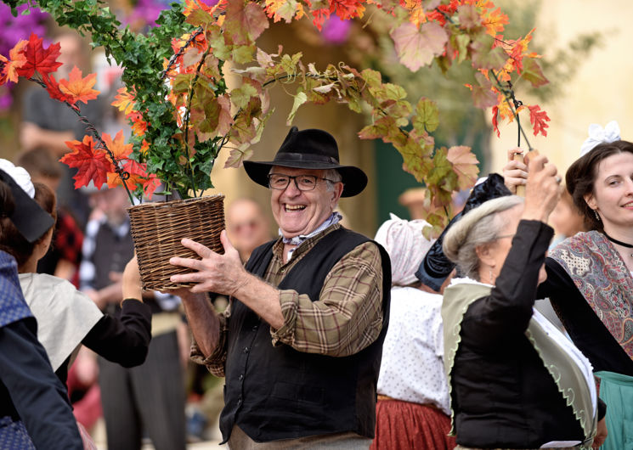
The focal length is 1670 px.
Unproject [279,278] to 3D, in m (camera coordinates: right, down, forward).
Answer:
(-0.14, 0.20, 6.20)

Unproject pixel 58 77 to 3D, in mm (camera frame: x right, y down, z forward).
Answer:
(-2332, -1331, 15078)

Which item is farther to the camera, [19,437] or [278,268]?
[278,268]

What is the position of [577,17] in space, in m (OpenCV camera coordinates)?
(2.29, -1.82, 14.66)

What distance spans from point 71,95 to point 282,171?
0.89 metres

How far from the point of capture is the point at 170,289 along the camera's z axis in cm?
540

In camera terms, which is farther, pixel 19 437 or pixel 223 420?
pixel 223 420

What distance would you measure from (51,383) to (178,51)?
1.88 meters

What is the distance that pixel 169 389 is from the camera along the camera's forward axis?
11.1m

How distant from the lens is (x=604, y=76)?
14430 mm

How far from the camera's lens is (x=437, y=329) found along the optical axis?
23.7ft

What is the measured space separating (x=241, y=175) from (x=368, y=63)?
187cm

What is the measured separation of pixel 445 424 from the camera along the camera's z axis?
729 cm

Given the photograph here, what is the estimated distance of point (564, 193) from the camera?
35.7 feet

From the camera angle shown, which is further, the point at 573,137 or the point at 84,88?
the point at 573,137

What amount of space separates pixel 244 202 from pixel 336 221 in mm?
6783

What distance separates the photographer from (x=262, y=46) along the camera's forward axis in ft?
52.7

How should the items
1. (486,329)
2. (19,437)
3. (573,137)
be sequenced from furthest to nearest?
(573,137) → (486,329) → (19,437)

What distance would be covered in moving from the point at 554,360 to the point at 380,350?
87 centimetres

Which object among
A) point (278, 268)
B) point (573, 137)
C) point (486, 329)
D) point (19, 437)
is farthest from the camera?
point (573, 137)

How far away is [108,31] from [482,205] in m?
1.39

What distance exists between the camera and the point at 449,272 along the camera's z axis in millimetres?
7070

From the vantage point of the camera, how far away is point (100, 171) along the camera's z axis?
614cm
